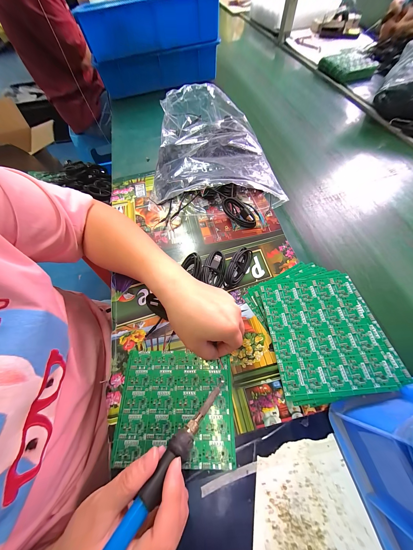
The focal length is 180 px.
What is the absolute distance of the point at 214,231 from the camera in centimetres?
35.3

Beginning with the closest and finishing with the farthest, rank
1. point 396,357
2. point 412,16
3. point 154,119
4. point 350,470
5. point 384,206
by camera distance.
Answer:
point 350,470
point 396,357
point 384,206
point 154,119
point 412,16

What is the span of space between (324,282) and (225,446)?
0.25 meters

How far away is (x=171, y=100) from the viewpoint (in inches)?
17.89

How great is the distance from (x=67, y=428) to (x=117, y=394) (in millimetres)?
56

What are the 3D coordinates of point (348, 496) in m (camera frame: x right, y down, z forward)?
(0.149, 0.232, 0.189)

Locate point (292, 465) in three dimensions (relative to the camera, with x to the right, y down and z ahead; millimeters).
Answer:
(96, 214, 203)

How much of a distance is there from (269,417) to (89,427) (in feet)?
0.77

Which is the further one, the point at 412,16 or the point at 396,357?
the point at 412,16

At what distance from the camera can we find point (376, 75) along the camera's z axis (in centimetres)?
62.1

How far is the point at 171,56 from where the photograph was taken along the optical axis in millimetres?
562

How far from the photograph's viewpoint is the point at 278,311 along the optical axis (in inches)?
9.74

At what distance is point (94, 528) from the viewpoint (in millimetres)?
141

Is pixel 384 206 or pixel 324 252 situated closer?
pixel 324 252

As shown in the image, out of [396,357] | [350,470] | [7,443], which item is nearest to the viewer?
[7,443]

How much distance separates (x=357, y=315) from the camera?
0.24 m

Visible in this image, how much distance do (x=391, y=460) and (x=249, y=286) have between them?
237 millimetres

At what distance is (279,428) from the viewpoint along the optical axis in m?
0.22

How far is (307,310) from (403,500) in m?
0.18

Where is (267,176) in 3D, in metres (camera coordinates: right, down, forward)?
(0.118, -0.190, 0.350)

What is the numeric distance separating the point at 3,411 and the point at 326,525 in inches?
12.46

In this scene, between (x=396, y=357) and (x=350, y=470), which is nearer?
(x=350, y=470)

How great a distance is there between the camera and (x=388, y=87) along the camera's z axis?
428mm
